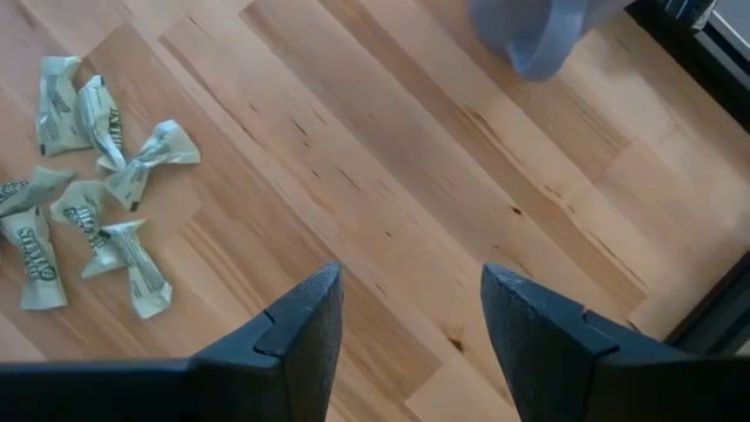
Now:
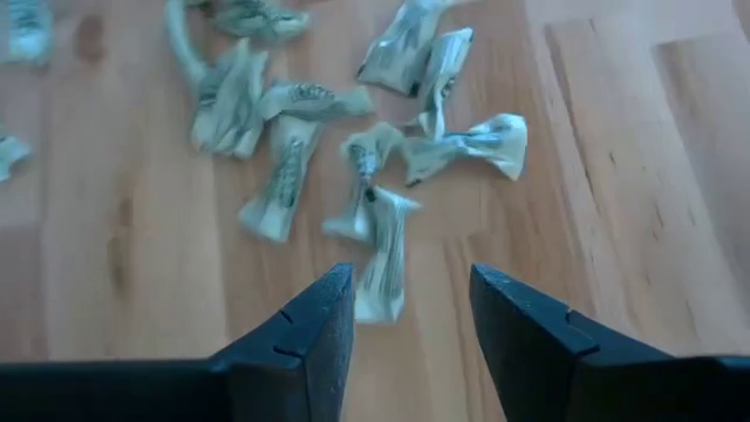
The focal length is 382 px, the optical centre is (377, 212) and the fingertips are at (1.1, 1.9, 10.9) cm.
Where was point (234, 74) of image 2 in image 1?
out of view
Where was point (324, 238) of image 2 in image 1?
[94, 281]
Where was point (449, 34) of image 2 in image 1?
[83, 88]
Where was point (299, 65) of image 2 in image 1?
out of view
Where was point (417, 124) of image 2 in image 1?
[102, 167]
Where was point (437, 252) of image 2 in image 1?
[181, 240]
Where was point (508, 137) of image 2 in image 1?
[169, 139]
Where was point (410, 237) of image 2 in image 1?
[154, 243]
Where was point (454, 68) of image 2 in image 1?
[102, 112]
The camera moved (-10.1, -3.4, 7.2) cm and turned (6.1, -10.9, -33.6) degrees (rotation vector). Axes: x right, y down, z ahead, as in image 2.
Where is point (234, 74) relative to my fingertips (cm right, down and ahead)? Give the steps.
In image 1: out of view, so can't triangulate
Depth by eye ≈ 18.8 cm
Right of the camera = (x - centre x) · depth / focal length = (234 - 377) · 18.8 / 382 = -7.0 cm
Down from the camera = (y - centre y) · depth / focal length = (74 - 212) · 18.8 / 382 = -6.8 cm
Offset = (right, down, depth) - fingertips = (-7.0, -6.8, 18.8) - (1.1, 1.9, 10.9) = (-8.1, -8.7, 7.9) cm
Between the fingers? no
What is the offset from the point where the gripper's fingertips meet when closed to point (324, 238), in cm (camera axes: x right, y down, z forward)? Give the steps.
In image 1: (94, 281)
Lens distortion: small
With the camera's turn undone = (94, 281) rotated by (-6.1, 10.9, 33.6) degrees = (187, 179)
Parallax in x = 187 - 324 = -137 px
Pixels from centre = 187 - 377 = -190 px
Depth = (focal length · move right - pixels from centre · move ahead) / parallax = (382 · (-10.1) - (-190) · 7.2) / (-137) = (-3858.2 - (-1368)) / (-137) = -2490.2 / (-137) = 18.2 cm
Right of the camera = (x - centre x) · depth / focal length = (324 - 377) · 18.2 / 382 = -2.5 cm
Down from the camera = (y - centre y) · depth / focal length = (238 - 212) · 18.2 / 382 = 1.2 cm
Offset = (right, down, depth) - fingertips = (-2.5, 1.2, 18.2) - (1.1, 1.9, 10.9) = (-3.6, -0.7, 7.3) cm
Between the fingers? no
